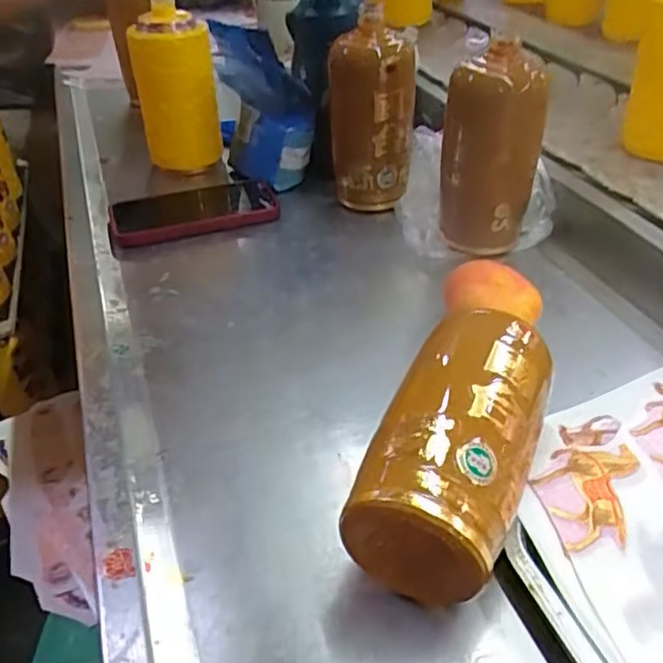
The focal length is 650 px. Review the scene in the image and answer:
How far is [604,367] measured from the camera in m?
0.481

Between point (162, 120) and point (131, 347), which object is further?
point (162, 120)

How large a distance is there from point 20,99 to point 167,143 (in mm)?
747

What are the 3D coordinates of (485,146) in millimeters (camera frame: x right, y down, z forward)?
(135, -163, 565)

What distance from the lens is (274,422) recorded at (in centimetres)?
43.9

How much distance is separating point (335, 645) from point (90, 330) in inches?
12.37

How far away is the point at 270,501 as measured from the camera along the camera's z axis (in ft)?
1.279

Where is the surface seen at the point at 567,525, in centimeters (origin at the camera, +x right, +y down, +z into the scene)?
(12.8, 10.5, 34.7)

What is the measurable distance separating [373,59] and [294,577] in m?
0.483

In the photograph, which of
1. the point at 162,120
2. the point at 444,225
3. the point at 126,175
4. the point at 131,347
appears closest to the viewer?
the point at 131,347

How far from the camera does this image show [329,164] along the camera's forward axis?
739mm

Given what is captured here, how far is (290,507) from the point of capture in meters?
0.384

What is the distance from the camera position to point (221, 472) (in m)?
0.408

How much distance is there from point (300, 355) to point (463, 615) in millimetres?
234

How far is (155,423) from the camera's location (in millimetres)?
447

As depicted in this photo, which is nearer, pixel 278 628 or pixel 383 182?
pixel 278 628

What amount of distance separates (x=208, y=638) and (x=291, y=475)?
109 mm

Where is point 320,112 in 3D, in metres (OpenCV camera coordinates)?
(-0.012, -0.242, 0.717)

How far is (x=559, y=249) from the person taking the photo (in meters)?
0.644

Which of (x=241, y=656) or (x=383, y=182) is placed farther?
(x=383, y=182)

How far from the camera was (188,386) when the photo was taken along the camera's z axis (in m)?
0.477

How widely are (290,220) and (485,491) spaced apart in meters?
0.439

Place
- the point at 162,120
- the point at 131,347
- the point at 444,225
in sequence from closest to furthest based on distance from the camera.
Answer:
the point at 131,347
the point at 444,225
the point at 162,120
